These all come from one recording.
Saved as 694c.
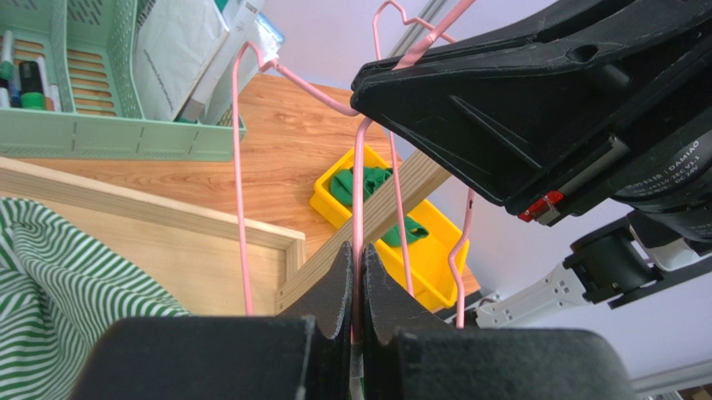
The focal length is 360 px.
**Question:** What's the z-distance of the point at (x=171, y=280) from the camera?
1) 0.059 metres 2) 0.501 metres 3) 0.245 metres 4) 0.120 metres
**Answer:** 2

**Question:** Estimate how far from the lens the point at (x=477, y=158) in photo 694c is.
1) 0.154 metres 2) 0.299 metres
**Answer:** 1

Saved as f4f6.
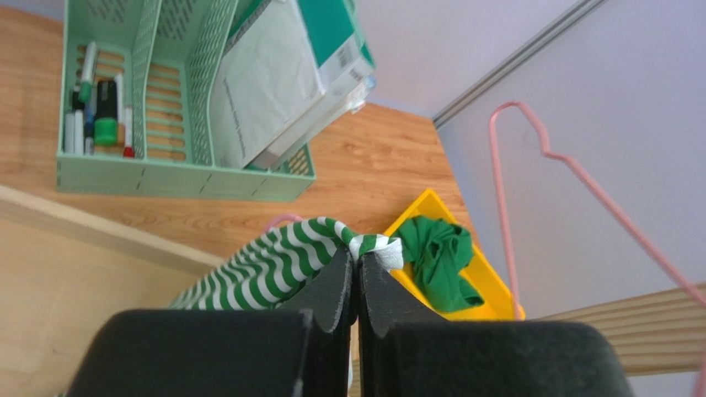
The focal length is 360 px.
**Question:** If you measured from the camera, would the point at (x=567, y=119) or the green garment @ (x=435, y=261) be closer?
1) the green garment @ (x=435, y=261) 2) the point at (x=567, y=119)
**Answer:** 1

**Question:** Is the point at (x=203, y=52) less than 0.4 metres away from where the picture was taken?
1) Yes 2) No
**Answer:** 2

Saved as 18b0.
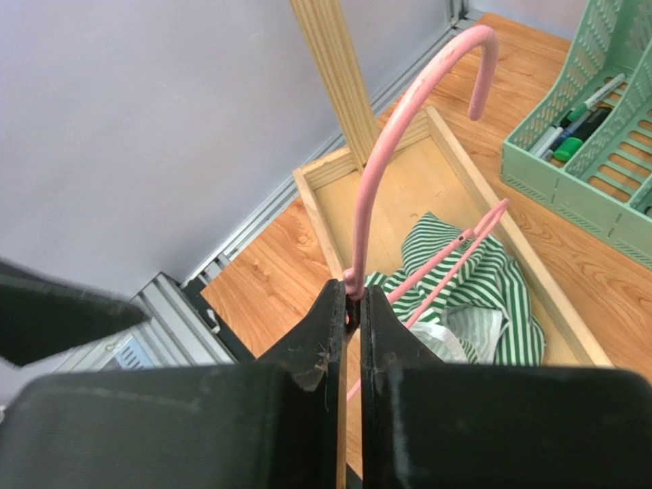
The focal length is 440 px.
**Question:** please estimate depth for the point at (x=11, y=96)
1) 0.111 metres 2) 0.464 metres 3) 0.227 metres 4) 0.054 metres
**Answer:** 2

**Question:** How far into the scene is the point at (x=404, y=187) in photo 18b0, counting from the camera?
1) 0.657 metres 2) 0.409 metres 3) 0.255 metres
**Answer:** 1

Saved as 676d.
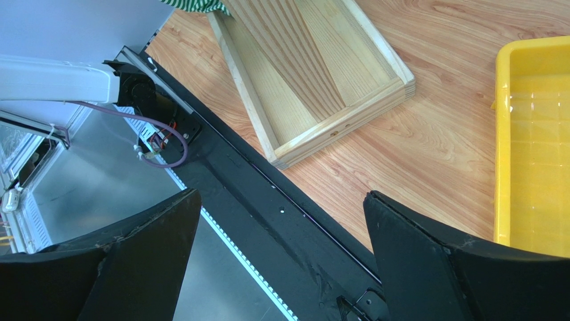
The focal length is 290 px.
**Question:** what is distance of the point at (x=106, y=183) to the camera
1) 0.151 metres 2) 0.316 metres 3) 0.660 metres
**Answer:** 3

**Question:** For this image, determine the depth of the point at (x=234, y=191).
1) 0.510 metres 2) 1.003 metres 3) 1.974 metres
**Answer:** 1

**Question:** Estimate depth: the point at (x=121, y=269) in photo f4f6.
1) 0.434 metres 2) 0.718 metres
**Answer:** 1

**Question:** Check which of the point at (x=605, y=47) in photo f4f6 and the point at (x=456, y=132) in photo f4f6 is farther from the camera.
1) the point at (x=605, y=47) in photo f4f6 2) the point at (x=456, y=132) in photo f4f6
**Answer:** 2

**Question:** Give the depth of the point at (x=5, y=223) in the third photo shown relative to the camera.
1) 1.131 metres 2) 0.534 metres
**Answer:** 2

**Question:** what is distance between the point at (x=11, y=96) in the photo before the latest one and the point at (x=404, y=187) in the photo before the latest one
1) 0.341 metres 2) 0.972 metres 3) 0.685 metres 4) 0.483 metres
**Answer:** 4

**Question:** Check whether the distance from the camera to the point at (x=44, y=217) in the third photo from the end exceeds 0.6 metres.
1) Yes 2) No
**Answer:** 2

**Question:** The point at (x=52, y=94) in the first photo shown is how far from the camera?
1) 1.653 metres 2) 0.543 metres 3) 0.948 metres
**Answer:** 2

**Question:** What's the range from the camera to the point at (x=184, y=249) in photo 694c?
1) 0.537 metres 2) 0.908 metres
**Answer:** 1

